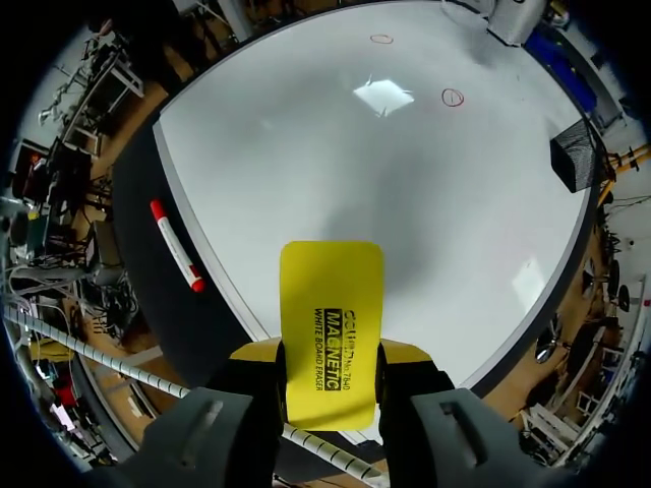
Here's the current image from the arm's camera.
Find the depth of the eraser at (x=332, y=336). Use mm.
Somewhere near 87 mm.

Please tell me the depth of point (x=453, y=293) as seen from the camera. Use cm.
17.4 cm.

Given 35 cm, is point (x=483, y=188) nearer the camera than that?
yep

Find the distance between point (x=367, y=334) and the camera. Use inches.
Approximately 3.5 in.

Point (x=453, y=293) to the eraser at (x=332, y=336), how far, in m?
Roughly 0.143 m in a straight line.

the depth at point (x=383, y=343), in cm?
It's about 9.1 cm away.

